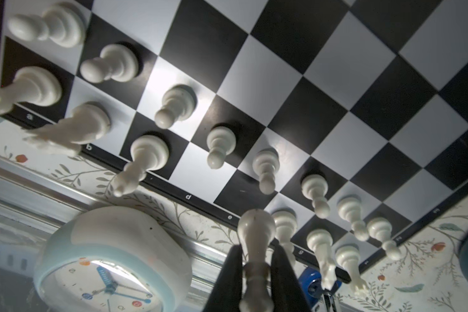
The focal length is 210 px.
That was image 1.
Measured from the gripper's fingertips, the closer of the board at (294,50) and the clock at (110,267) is the board.
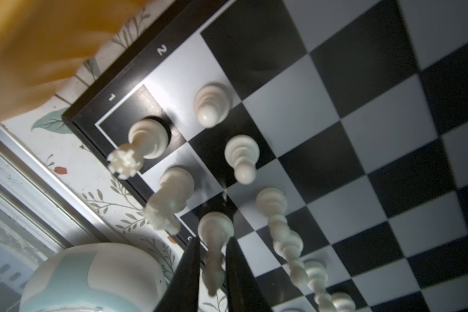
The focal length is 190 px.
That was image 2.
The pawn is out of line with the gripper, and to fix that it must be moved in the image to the left.
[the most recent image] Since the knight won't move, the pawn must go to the left in the image to meet it.
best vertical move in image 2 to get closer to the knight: up
